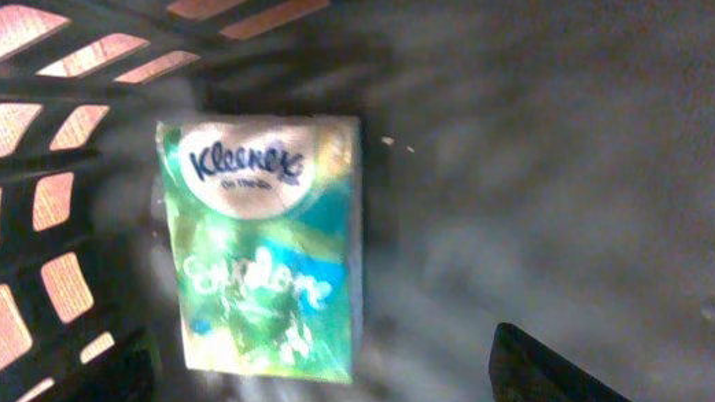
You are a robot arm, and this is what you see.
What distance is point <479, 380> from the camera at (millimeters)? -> about 152 mm
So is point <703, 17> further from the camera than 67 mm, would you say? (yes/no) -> yes
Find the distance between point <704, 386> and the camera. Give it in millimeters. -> about 145 mm
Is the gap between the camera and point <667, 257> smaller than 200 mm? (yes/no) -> yes
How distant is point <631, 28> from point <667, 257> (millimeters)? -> about 66 mm
